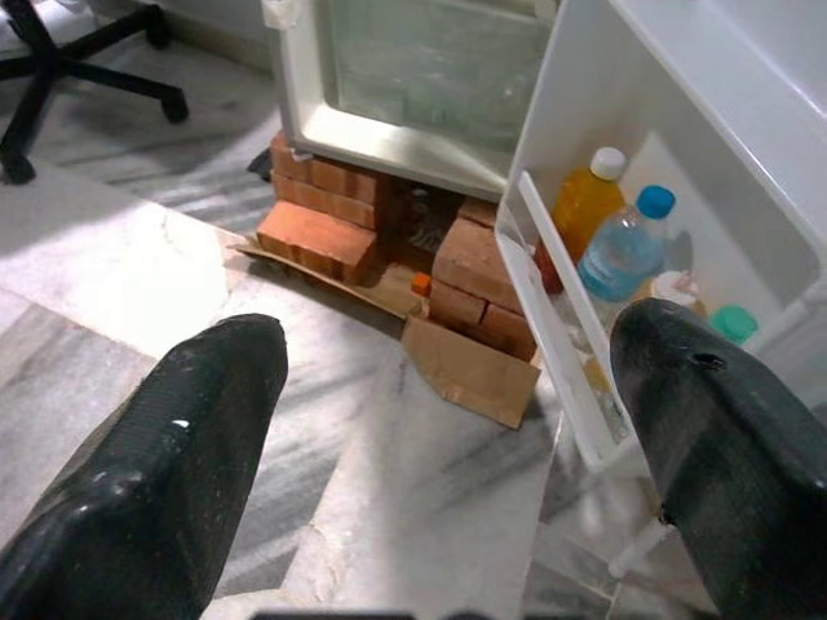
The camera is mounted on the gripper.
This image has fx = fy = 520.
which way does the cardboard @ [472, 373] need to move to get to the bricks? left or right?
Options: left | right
left
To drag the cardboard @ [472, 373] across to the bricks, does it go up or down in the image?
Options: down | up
up
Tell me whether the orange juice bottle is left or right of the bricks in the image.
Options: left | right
right
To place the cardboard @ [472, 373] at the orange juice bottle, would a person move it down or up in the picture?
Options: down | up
up
